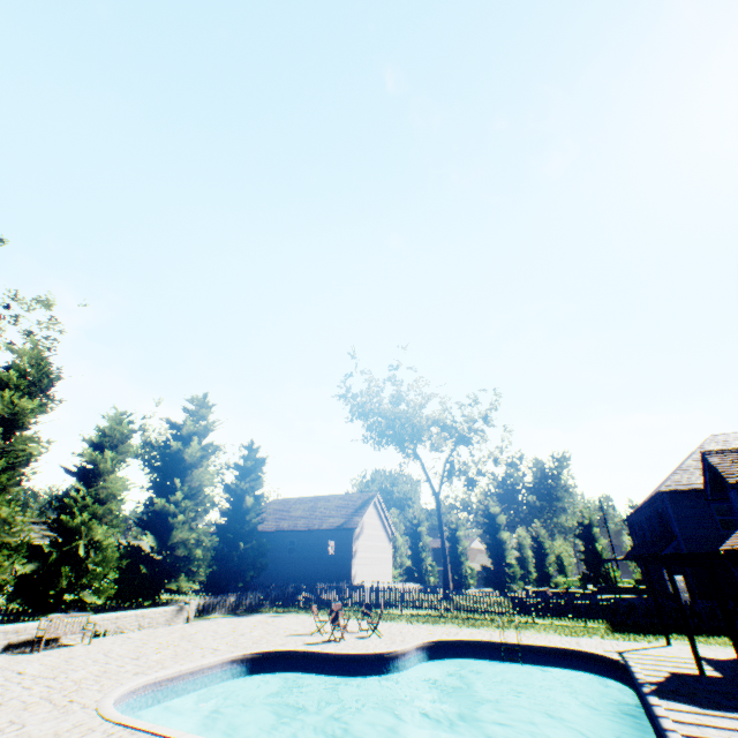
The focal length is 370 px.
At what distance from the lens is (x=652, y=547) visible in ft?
84.5

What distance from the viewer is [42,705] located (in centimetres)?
849

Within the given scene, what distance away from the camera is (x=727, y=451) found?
47.8 feet

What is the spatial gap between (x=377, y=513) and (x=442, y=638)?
95.7ft

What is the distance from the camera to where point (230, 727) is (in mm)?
12211

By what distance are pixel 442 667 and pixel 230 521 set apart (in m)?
19.4

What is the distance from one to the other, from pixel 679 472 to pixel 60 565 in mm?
35688

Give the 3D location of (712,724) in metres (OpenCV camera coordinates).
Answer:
(7.12, 7.38, 7.66)

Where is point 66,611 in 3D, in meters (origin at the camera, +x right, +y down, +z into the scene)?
(-14.80, 11.87, 18.05)

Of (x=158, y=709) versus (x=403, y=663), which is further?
(x=403, y=663)

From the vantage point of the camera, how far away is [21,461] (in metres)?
15.8

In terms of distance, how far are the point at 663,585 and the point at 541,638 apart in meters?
20.3

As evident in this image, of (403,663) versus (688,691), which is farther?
(403,663)

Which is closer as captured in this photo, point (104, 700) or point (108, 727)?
point (108, 727)

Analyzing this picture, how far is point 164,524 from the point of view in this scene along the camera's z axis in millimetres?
22672

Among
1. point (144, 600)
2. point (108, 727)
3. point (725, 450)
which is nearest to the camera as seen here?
point (108, 727)

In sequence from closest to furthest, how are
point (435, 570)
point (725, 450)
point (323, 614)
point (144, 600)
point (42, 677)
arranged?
1. point (42, 677)
2. point (725, 450)
3. point (144, 600)
4. point (323, 614)
5. point (435, 570)

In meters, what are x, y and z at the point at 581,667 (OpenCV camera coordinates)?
(7.95, 11.15, 13.80)

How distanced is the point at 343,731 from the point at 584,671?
900cm

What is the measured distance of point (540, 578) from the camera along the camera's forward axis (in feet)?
149

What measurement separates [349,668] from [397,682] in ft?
6.18

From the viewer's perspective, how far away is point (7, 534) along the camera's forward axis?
14742mm

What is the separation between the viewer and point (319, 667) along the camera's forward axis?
13.3 m
